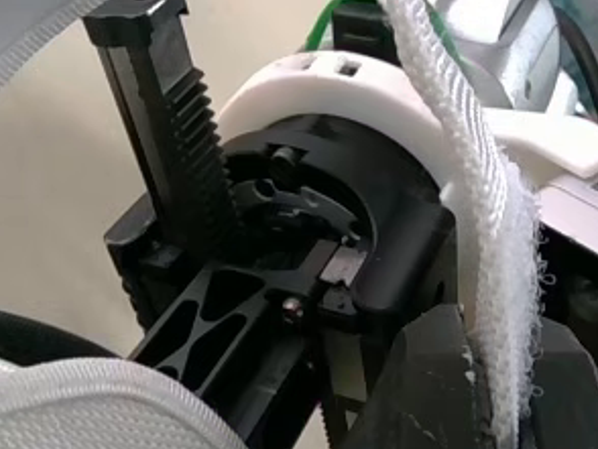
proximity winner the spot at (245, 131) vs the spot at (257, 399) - the spot at (257, 399)
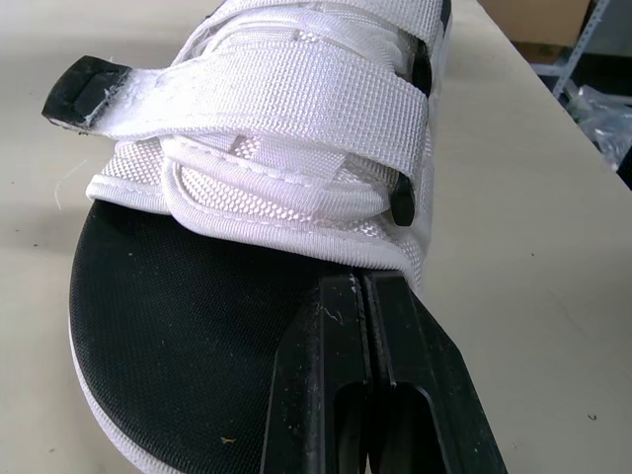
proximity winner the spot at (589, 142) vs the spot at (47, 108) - the spot at (47, 108)
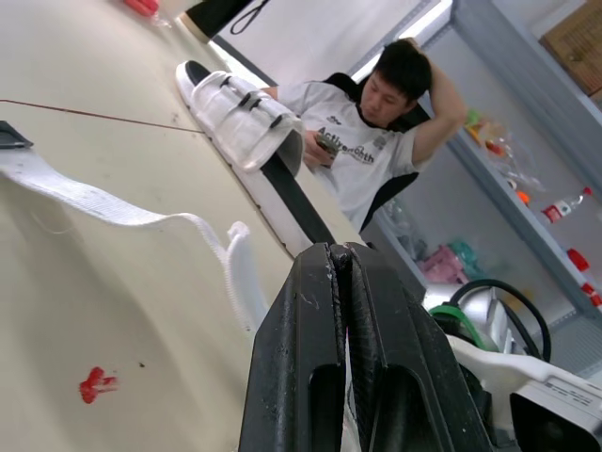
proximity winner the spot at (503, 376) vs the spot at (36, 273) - the spot at (36, 273)
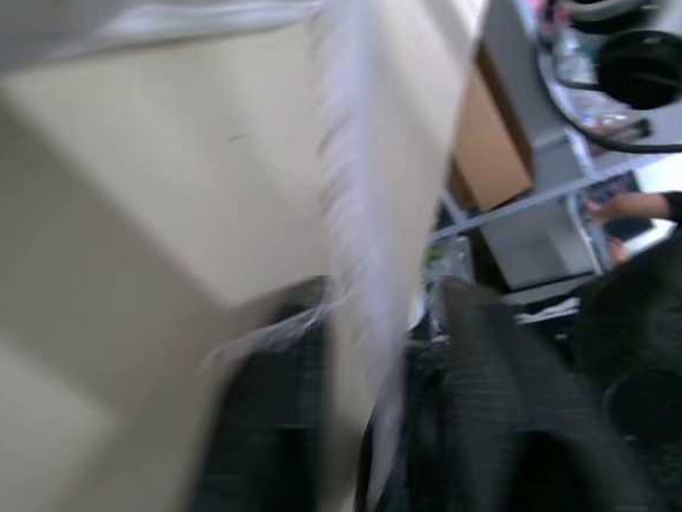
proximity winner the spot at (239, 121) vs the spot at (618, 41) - the spot at (239, 121)
